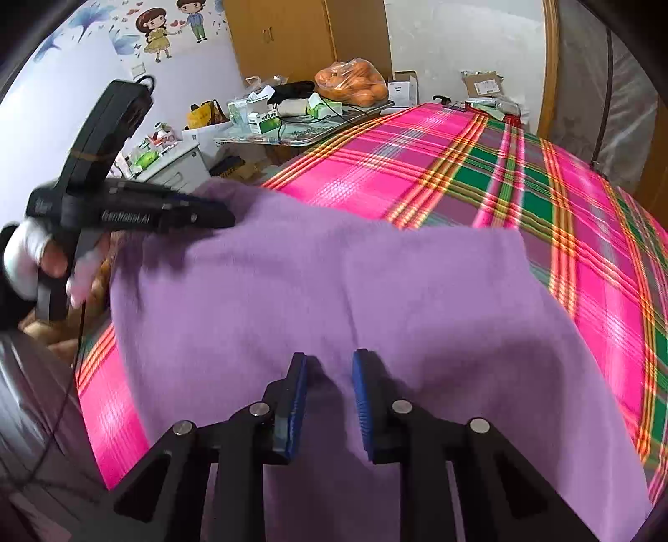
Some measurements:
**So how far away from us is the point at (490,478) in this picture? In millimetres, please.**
42 mm

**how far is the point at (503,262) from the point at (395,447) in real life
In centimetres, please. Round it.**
11 cm

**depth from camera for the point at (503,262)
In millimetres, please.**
118 mm

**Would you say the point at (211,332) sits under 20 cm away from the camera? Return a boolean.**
true

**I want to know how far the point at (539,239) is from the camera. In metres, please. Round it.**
0.16 m

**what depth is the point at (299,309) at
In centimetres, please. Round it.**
14 cm

